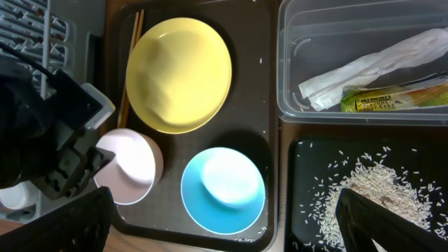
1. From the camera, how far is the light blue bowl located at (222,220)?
Roughly 33.4 centimetres.
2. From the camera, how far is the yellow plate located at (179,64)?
Roughly 38.0 centimetres.
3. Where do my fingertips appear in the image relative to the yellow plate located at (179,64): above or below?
Below.
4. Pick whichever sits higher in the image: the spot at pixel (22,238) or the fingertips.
The fingertips.
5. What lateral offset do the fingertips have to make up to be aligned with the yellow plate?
7.3 centimetres to the left.
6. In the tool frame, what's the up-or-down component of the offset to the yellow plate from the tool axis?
0.6 centimetres up.
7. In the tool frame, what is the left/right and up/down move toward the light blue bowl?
0.0 centimetres to the right, then 19.5 centimetres down.
